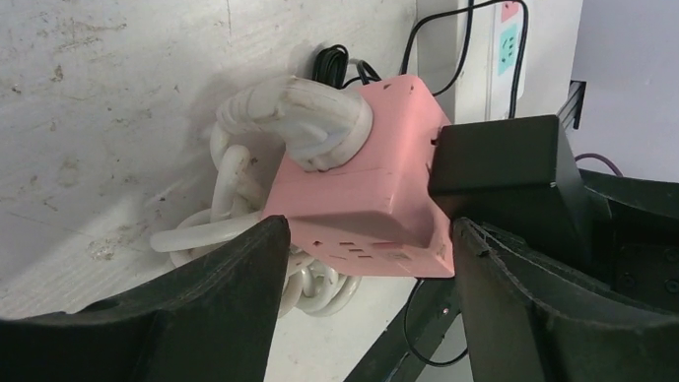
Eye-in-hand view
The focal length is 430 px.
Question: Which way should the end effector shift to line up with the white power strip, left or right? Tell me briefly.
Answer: Right, I think.

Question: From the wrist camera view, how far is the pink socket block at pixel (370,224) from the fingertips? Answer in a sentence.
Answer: Distance is 0.6 centimeters.

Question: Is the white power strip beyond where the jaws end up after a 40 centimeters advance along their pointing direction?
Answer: No

